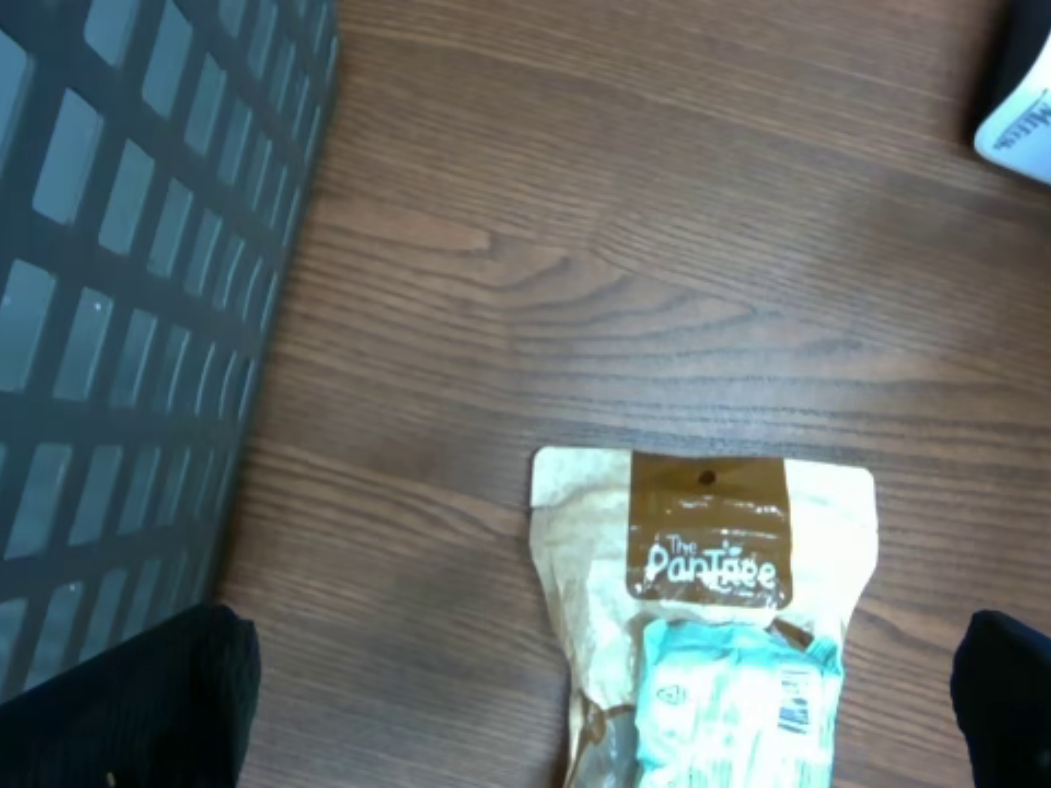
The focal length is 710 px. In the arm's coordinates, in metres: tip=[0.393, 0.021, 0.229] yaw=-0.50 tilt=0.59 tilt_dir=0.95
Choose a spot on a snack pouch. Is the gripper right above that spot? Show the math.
Snack pouch: at (703, 557)
Where the gripper would land: (550, 536)
Error right in the image: about 0.063 m
Error up in the image: about -0.008 m
Image right, in the arm's axes = (cos(yaw), sin(yaw)) = (cos(-0.50), sin(-0.50)) = (0.878, -0.479)
Image up, in the arm's axes = (-sin(yaw), cos(yaw)) = (0.479, 0.878)
Move = error right * image right + error up * image up = 0.063 * (0.878, -0.479) + (-0.008) * (0.479, 0.878) = (0.051, -0.037) m
New position = tip + move = (0.393, 0.021) + (0.051, -0.037) = (0.444, -0.016) m
Length of the move = sqrt(0.051^2 + (-0.037)^2) = 0.063 m
Lined up (within 0.02 m)? 0.063 >= 0.02, so no
